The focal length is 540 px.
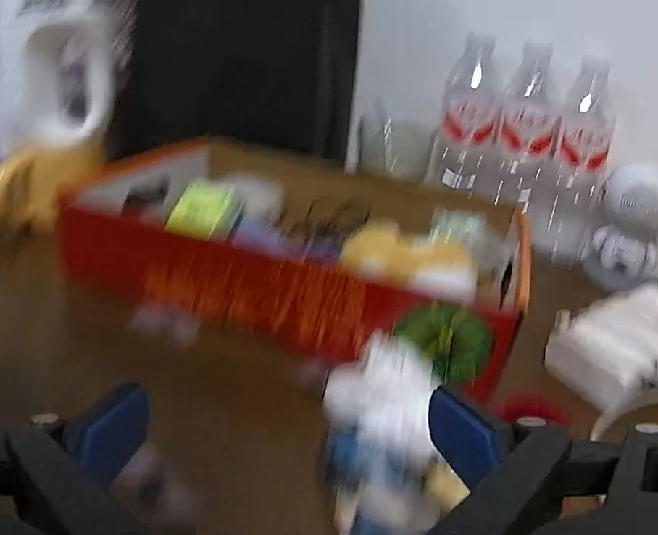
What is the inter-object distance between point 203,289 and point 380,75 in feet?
1.256

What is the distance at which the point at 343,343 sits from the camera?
320 mm

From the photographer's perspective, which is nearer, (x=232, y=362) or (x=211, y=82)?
(x=232, y=362)

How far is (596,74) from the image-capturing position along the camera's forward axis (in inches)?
19.01

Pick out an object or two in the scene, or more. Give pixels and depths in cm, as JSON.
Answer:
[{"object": "white charger", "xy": [622, 337], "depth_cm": 33.8}]

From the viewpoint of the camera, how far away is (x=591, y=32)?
497 millimetres

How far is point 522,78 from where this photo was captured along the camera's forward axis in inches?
20.44

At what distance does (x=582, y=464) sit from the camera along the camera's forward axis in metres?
0.086

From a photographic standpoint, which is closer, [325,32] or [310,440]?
[310,440]

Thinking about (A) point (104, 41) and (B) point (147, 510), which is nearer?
(B) point (147, 510)

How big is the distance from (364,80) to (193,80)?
0.657ft

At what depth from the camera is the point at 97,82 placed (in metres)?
0.454

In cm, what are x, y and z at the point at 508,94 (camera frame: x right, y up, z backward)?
(19.0, 18.0, -52.4)

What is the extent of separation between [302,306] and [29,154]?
32.2 cm

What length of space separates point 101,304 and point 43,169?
0.594 ft

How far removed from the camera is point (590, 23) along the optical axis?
0.494 metres

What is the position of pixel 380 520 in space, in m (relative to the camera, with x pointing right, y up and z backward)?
(0.023, -0.106, -0.208)

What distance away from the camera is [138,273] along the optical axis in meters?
0.354
